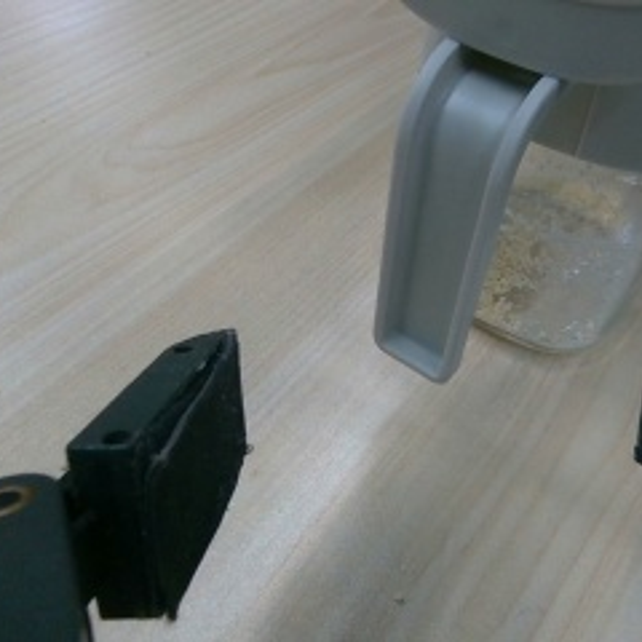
**Question:** gripper aperture needed for the handle?
Options: 21 mm | 45 mm
**Answer:** 21 mm

**Question:** Give the depth of the handle relative to the camera.
Options: 53 mm | 100 mm
**Answer:** 100 mm

